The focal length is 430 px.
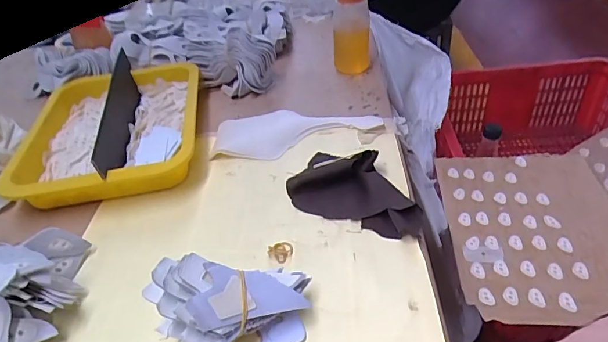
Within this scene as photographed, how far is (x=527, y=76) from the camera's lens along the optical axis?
102.4 cm

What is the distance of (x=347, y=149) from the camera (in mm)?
476

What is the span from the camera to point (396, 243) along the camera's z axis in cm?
36.6

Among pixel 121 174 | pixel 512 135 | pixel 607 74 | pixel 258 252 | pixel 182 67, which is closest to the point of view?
pixel 258 252

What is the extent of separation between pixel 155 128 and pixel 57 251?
0.573 feet

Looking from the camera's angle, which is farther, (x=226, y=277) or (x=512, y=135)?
(x=512, y=135)

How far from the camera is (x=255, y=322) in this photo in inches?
11.73

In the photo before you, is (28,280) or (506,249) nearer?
(28,280)

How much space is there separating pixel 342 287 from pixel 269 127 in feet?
0.74

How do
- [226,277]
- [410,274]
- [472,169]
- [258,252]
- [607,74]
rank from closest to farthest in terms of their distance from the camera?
[226,277]
[410,274]
[258,252]
[472,169]
[607,74]

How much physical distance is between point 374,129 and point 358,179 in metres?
0.10

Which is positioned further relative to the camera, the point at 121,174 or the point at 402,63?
the point at 402,63

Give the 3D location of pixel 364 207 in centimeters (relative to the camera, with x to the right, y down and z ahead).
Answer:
(5.5, 3.3, 39.2)

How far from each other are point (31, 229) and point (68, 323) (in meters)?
0.16

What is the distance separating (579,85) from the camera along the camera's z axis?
1.01 metres

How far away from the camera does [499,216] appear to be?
0.65 meters

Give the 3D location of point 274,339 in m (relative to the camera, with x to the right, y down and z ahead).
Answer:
(-0.022, 0.123, 0.310)

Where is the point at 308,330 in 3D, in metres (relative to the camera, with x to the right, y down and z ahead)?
(0.003, 0.118, 0.315)

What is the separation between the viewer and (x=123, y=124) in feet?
1.69

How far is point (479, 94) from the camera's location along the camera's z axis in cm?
105.2

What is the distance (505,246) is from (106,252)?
0.52 m

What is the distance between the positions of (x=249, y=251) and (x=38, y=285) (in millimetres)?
165

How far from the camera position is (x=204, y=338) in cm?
27.5
